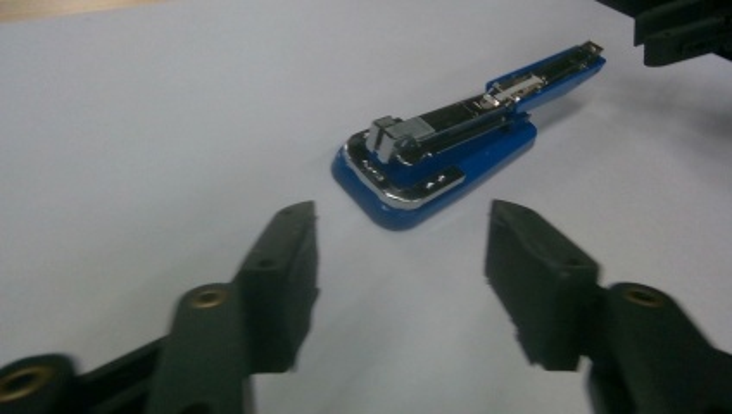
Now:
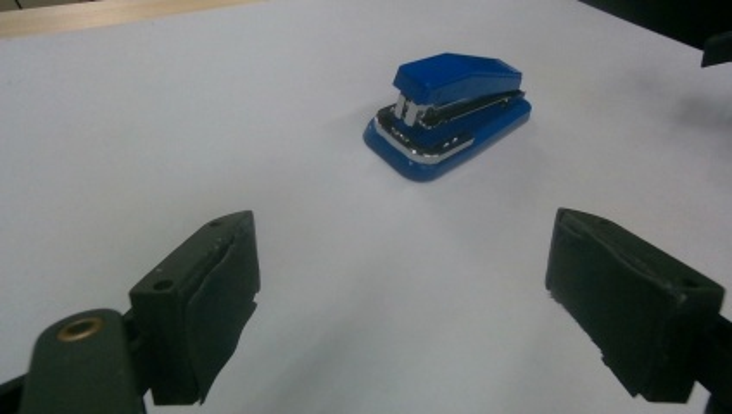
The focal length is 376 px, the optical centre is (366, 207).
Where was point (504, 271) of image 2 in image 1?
[497, 358]
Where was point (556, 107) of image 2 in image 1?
[565, 129]
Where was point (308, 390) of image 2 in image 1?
out of view
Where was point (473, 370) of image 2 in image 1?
out of view
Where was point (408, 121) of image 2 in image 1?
[382, 156]
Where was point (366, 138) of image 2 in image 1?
[334, 171]
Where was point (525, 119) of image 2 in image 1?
[529, 146]
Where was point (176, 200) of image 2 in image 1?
[78, 261]
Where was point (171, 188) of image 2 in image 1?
[75, 243]
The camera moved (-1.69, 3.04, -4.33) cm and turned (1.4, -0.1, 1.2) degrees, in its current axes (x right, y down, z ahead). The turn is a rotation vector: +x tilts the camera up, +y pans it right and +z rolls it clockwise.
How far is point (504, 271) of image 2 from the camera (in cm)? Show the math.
In image 1: (497, 358)
Lens distortion: small
With the camera's turn undone = (497, 358) rotated by (-1.4, 0.1, -1.2) degrees = (502, 366)
Shift in y = 366 - 271 = 95 px
Pixels from centre = 366 - 207 = 159 px
Depth = (focal length × move down - pixels from centre × move ahead) / shift = (376 × 3.04 - 159 × (-4.33)) / 95 = (1143.04 - (-688.47)) / 95 = 1831.51 / 95 = 19.3 cm
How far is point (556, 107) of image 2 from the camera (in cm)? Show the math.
In image 1: (565, 129)
Lens distortion: small
With the camera's turn undone = (565, 129) rotated by (-1.4, 0.1, -1.2) degrees = (563, 134)
Shift in y = 134 - 107 = 27 px
Pixels from centre = 134 - 207 = -73 px
Depth = (focal length × move down - pixels from centre × move ahead) / shift = (376 × 3.04 - (-73) × (-4.33)) / 27 = (1143.04 - 316.09) / 27 = 826.95 / 27 = 30.6 cm
